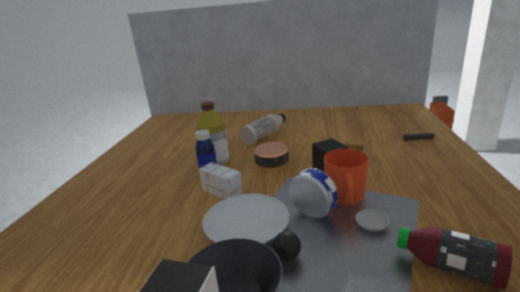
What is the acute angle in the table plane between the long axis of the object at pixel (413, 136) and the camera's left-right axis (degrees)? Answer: 2°
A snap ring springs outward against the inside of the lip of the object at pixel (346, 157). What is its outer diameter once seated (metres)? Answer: 0.078m
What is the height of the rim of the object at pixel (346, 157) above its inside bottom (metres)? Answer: 0.077m
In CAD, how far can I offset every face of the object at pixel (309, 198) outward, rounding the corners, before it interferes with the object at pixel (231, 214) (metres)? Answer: 0.015m
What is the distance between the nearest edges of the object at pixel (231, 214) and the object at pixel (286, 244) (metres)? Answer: 0.009m
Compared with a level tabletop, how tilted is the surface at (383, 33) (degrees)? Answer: 90°
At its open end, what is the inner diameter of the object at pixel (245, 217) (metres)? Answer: 0.148m
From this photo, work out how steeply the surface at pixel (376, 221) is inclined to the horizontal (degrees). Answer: 1°
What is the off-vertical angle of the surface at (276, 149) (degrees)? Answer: 89°
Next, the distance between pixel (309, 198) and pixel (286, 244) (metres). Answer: 0.116m
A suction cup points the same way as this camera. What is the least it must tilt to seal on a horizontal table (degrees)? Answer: 66°
